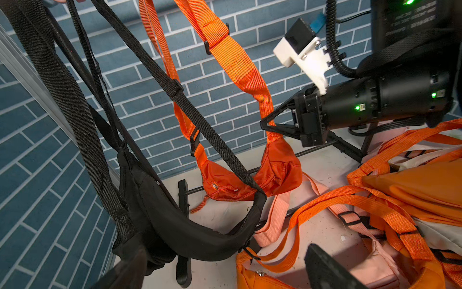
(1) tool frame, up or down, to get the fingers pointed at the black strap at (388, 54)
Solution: up
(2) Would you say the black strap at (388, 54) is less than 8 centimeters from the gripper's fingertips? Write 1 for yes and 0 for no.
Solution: 0
